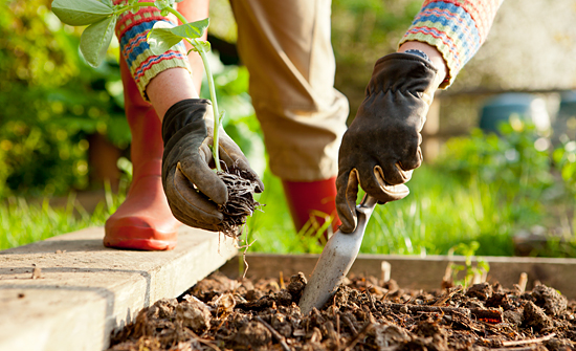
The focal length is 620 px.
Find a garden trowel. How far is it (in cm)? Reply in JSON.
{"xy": [335, 261], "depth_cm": 77.7}
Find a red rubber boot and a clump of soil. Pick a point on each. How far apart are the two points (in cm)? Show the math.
Red rubber boot: pixel (146, 182), depth ≈ 97.6 cm
Clump of soil: pixel (237, 201), depth ≈ 71.6 cm
Gap across the image ≈ 16.6 cm
Depth gap = 97.6 − 71.6 = 26.0 cm
Distance = √(gap across the image² + depth gap²) = √(16.6² + 26.0²) = 30.8 cm
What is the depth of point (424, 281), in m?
1.07
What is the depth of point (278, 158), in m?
1.22
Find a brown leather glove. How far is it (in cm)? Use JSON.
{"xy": [384, 134], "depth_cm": 71.5}
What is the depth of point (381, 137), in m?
0.72
